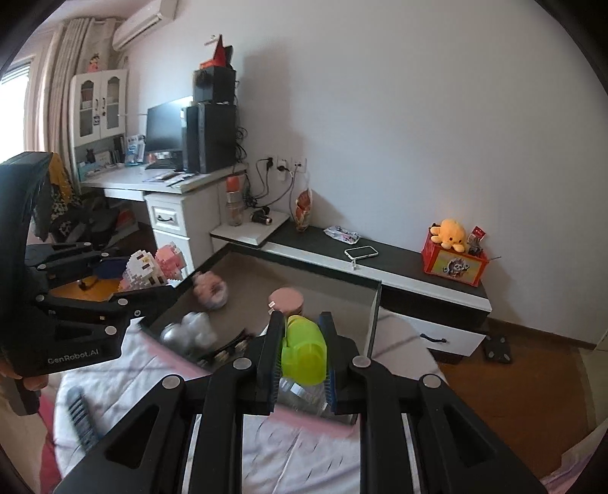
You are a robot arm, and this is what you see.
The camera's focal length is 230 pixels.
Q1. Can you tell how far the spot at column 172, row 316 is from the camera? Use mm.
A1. 292

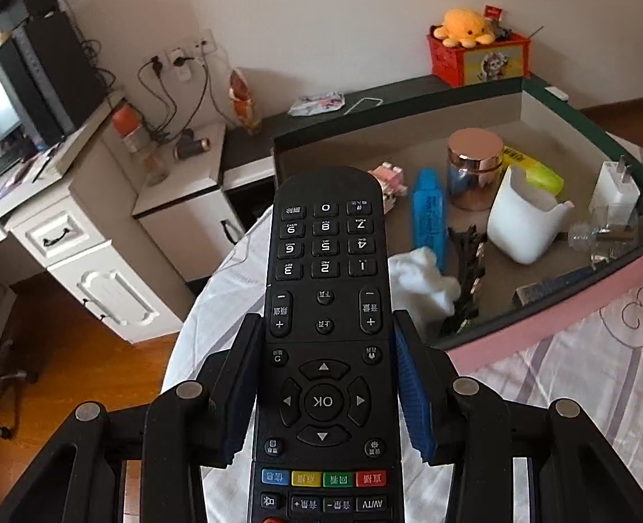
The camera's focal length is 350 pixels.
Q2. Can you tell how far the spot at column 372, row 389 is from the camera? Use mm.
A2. 99

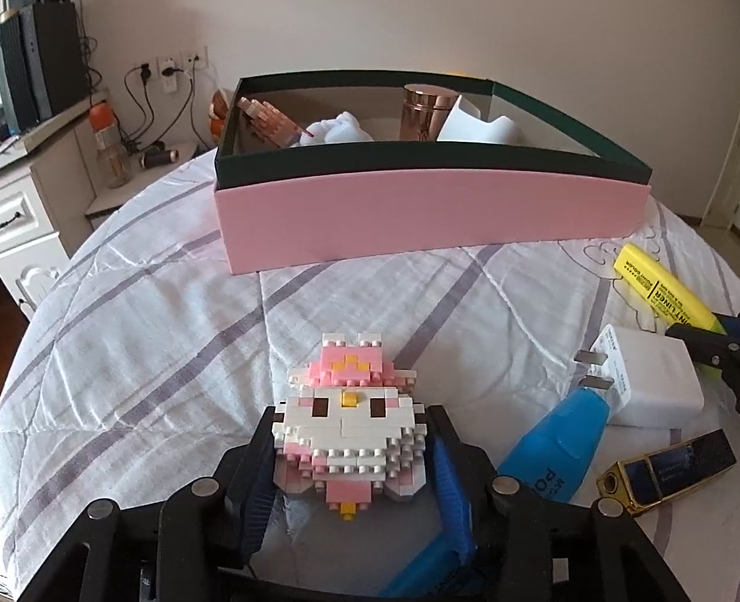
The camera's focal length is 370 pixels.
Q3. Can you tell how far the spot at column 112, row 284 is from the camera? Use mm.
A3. 154

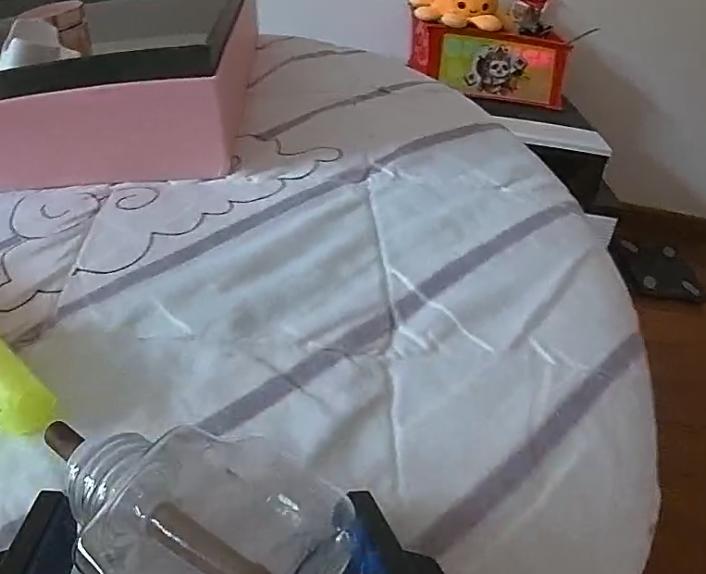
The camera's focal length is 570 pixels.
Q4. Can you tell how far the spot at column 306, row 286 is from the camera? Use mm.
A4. 178

